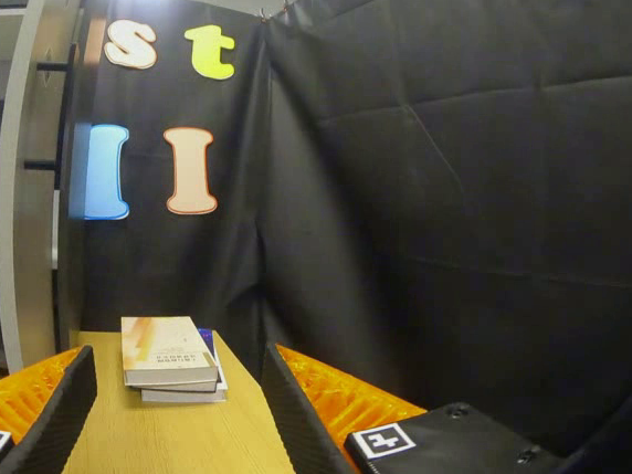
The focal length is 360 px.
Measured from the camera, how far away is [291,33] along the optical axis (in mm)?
1138

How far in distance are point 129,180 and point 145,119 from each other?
23.2cm

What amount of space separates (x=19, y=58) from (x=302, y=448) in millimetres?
313

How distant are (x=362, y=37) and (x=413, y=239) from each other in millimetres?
646

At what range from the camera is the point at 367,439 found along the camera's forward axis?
82 mm

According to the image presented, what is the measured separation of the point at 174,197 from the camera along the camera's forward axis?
3.407 ft

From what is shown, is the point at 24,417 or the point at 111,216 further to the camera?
the point at 111,216

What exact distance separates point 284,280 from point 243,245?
0.695ft

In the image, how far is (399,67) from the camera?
812 millimetres

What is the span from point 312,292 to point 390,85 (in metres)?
0.69

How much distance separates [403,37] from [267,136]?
66.8cm

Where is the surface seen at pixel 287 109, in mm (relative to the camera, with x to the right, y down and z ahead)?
(-77, -497, 1169)

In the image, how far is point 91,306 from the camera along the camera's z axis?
895 millimetres

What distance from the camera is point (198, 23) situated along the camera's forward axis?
106.4 cm

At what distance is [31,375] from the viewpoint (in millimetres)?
92

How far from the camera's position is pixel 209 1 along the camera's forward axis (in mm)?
1185

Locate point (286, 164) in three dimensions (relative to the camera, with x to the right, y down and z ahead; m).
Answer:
(-0.093, -0.276, 1.172)

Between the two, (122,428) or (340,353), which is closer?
(122,428)

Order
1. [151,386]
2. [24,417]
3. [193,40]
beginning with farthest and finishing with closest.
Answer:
[193,40]
[151,386]
[24,417]

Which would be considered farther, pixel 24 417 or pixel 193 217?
pixel 193 217

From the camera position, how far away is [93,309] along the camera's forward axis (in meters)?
0.90

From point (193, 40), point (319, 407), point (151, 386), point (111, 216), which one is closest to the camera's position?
point (319, 407)

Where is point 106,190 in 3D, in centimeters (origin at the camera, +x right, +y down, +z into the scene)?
(-55.3, -13.7, 81.4)
